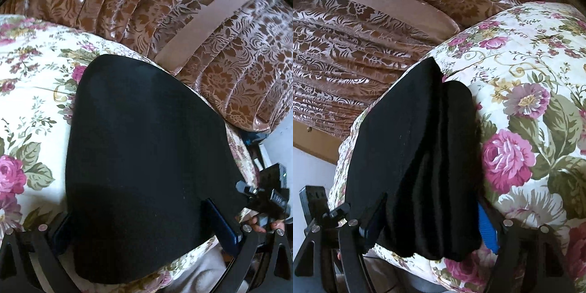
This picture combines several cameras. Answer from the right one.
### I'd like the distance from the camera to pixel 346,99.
About 648 mm.

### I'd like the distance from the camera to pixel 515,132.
About 117 mm.

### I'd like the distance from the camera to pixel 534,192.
About 83 mm.

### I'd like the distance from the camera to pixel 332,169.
About 1515 mm.

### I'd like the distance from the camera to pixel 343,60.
About 398 mm.

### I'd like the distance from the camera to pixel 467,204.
About 94 mm.

